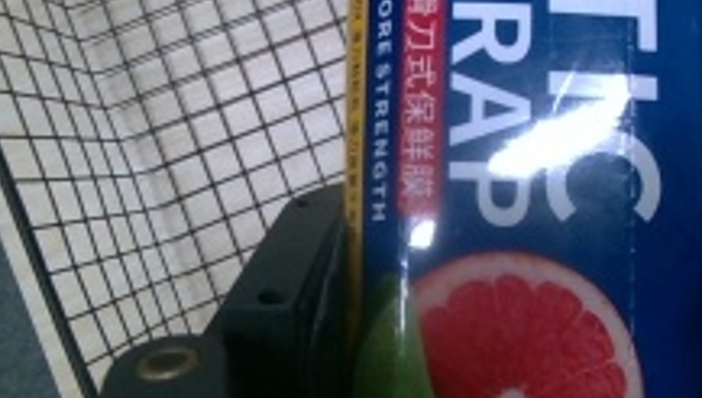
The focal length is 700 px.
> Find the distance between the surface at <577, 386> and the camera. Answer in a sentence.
Measured from the camera, the surface at <577, 386> is 8.1 cm away.
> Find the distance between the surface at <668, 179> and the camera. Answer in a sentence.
Measured from the camera, the surface at <668, 179> is 8.2 cm away.
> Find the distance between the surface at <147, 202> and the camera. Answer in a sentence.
Measured from the camera, the surface at <147, 202> is 26.4 cm away.
